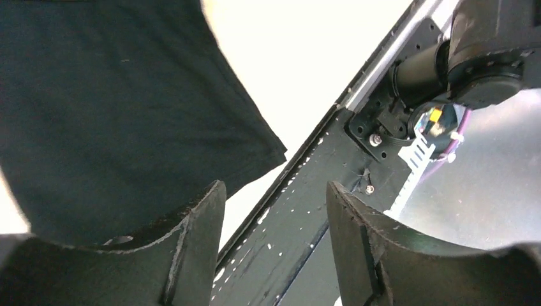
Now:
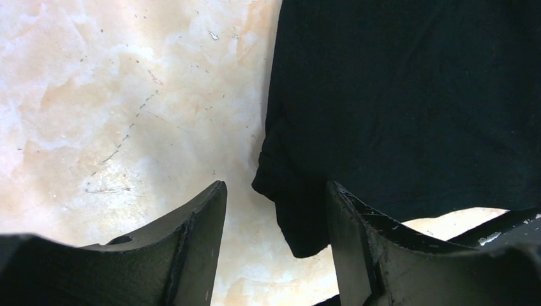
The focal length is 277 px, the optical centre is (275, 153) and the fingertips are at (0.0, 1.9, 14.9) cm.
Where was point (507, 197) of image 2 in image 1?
[248, 174]
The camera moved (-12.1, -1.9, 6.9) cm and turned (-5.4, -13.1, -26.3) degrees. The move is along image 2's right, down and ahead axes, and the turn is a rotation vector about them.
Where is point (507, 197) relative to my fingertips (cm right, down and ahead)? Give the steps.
In image 1: (248, 174)
Lens distortion: small
Without the rotation = (248, 174) rotated by (5.4, 13.1, 26.3) degrees = (309, 149)
Disparity in x = 309 − 507 = -198 px
Pixels from centre = 309 − 275 = 34 px
Depth = (focal length × move right − pixels from centre × move ahead) ÷ disparity = (277 × (-12.1) − 34 × 6.9) ÷ (-198) = (-3351.7 − 234.6) ÷ (-198) = -3586.3 ÷ (-198) = 18.1 cm
Right of the camera ≈ 15.5 cm
Down from the camera ≈ 2.9 cm
From the fingertips = (right, down, depth) − fingertips = (15.5, 2.9, 18.1) − (0.0, 1.9, 14.9) = (15.5, 1.0, 3.2) cm
Between the fingers? no
